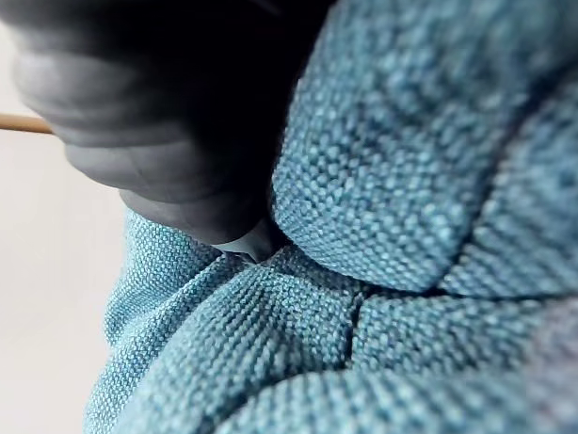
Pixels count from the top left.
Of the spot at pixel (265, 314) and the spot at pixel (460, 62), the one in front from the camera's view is the spot at pixel (460, 62).
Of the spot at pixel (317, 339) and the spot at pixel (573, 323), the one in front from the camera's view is the spot at pixel (573, 323).
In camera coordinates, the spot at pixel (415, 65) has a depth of 36 mm.
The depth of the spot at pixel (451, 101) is 38 mm.
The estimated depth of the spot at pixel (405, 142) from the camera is 44 mm.
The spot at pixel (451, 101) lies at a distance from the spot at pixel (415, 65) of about 7 mm.
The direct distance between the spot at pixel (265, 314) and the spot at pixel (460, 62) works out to 55 mm.
